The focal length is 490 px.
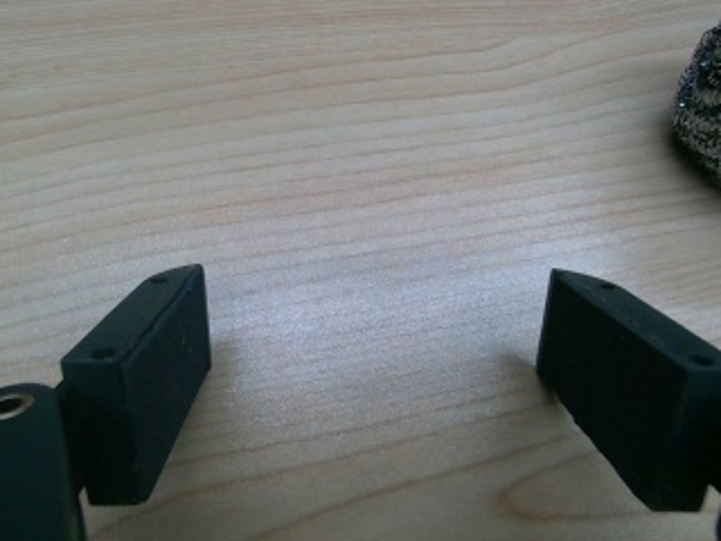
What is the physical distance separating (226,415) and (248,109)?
0.09 metres

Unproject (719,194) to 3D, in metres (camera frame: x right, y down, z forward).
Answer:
(0.097, -0.020, 0.138)

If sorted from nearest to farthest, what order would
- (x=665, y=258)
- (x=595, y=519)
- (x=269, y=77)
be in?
(x=595, y=519)
(x=665, y=258)
(x=269, y=77)

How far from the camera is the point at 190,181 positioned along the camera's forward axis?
12.8 cm

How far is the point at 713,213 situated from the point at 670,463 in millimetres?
94

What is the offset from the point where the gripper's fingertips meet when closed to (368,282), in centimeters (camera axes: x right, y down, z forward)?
(0.0, -0.5, 0.4)

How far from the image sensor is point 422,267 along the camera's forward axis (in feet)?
0.40

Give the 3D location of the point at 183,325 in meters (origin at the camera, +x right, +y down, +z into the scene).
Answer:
(-0.028, 0.009, 0.076)

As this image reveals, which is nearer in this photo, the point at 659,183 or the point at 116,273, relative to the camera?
the point at 116,273

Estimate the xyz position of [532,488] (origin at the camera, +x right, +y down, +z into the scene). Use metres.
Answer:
(0.034, 0.043, 0.098)

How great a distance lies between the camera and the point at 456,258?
0.403 ft

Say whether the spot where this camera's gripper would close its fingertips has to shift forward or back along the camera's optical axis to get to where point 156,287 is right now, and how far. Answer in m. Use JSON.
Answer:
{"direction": "back", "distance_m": 0.036}

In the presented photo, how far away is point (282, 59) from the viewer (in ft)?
0.50

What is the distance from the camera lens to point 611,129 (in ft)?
0.48

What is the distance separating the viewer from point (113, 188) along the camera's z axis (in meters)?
0.13

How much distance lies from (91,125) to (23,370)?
0.238 feet

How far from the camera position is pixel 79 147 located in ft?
0.43

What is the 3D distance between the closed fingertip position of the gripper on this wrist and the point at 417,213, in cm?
3.0

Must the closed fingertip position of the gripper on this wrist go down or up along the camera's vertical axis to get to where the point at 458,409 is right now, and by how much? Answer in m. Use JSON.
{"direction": "down", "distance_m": 0.022}

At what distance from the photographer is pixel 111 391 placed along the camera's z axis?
0.194ft

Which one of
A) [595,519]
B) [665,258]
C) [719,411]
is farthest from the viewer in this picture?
[665,258]

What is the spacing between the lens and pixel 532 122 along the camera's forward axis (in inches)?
5.77

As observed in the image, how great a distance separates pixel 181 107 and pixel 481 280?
3.87 inches

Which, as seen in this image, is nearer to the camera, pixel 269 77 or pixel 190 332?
pixel 190 332

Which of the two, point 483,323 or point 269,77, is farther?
point 269,77

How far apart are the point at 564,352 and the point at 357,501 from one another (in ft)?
0.16

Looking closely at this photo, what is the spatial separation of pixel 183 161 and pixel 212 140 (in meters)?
0.01
